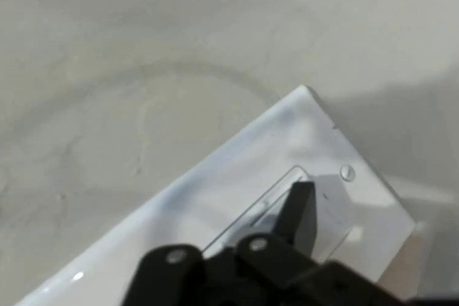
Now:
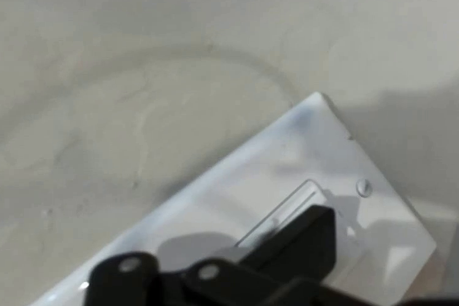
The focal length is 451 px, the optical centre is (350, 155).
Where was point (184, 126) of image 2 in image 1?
[181, 118]
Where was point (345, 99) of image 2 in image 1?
[329, 91]
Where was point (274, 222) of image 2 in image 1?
[265, 204]
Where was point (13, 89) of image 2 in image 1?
[26, 87]
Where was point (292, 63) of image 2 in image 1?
[280, 59]
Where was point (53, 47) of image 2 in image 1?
[60, 47]
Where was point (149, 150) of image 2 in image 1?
[150, 141]
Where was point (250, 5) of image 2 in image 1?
[239, 5]
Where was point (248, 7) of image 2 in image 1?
[237, 7]
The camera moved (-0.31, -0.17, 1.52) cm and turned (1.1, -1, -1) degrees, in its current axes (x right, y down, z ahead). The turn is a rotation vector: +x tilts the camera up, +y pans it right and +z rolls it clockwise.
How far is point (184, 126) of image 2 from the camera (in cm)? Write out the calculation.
Same point in image 1: (181, 118)
Lens distortion: small
Without the rotation = (181, 118) rotated by (-1.1, 1, 1) degrees = (191, 124)
Shift in x = 191 - 184 = 7 px, too small to triangulate
Depth by eye ≈ 14.5 cm
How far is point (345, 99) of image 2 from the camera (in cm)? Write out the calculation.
Same point in image 1: (329, 91)
Lens distortion: small
Without the rotation = (329, 91) rotated by (-1.1, 1, 1) degrees = (338, 100)
Shift in x = 338 - 345 = -7 px, too small to triangulate
Depth by eye ≈ 18.4 cm
